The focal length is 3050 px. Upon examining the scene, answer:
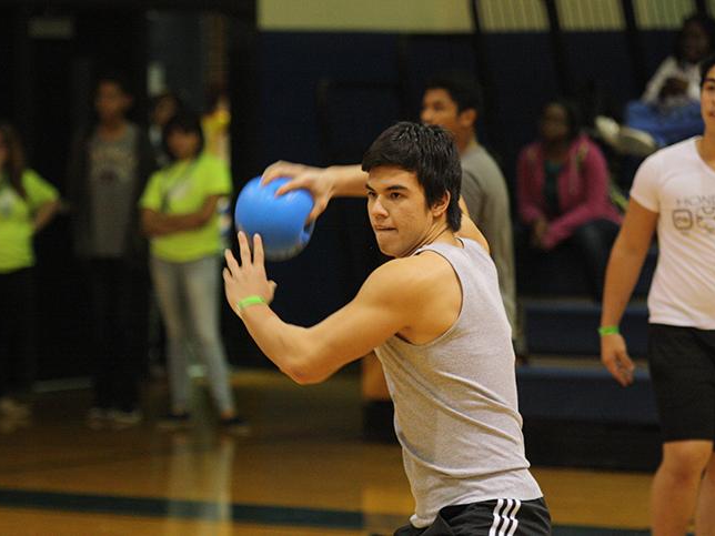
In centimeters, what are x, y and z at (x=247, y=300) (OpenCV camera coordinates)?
(-26, 7, 706)

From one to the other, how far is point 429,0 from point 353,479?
866 centimetres

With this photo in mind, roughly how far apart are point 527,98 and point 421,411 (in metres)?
15.3

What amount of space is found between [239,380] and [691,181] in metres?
14.1

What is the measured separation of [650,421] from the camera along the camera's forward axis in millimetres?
15781

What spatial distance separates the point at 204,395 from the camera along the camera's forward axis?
22.3 m

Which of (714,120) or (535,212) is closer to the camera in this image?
(714,120)

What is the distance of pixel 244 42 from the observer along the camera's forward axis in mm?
24021

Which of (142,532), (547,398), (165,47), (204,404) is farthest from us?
(165,47)

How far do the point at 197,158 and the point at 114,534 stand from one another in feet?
19.7

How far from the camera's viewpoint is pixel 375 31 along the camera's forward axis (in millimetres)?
23453

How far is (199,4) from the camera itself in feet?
69.5

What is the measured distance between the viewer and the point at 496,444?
278 inches

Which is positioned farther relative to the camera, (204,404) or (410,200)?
(204,404)

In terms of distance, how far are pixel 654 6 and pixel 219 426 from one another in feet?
18.3

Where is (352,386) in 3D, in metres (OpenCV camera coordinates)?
(-0.04, 0.91, 23.28)

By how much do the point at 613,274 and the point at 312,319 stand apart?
43.3 feet

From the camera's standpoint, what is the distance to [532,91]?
2229cm

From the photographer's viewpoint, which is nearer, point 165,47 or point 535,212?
point 535,212

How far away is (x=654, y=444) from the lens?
623 inches

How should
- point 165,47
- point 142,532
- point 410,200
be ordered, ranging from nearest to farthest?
point 410,200, point 142,532, point 165,47

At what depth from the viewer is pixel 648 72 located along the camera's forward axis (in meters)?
21.6

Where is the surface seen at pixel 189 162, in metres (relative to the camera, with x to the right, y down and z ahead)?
(-1.01, -0.63, 18.37)
